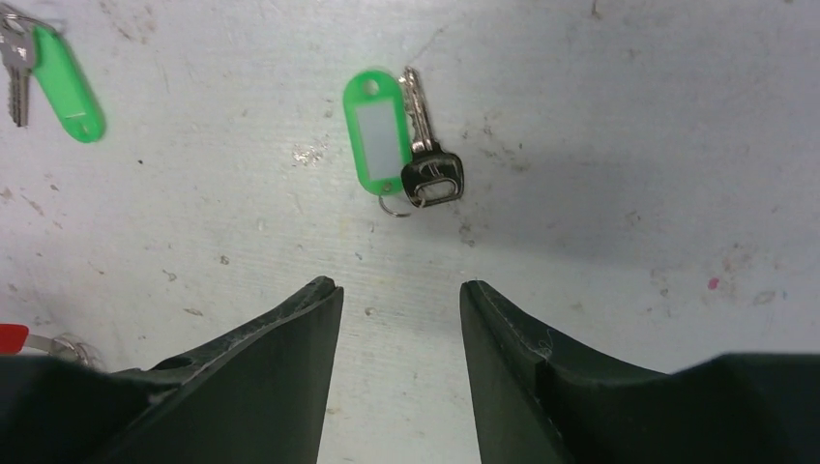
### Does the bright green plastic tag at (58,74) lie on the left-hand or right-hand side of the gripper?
left

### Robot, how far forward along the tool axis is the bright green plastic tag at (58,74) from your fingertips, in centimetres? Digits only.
8.3

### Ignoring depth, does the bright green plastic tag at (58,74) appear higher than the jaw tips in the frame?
yes

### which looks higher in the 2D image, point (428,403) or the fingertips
the fingertips

